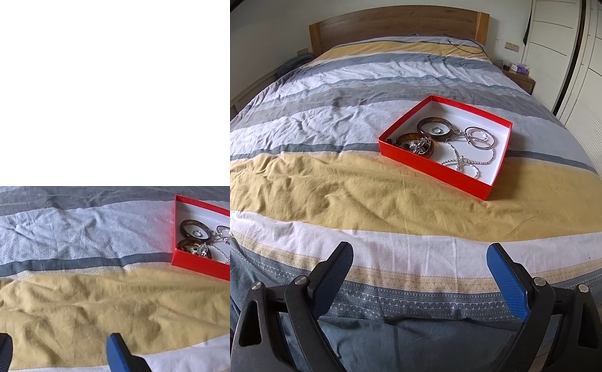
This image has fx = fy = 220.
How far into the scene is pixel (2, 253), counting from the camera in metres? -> 0.354m
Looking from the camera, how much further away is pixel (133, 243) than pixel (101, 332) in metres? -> 0.135m
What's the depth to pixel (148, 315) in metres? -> 0.303m
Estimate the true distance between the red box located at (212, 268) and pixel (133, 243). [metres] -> 0.155m
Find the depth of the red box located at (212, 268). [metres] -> 0.357m
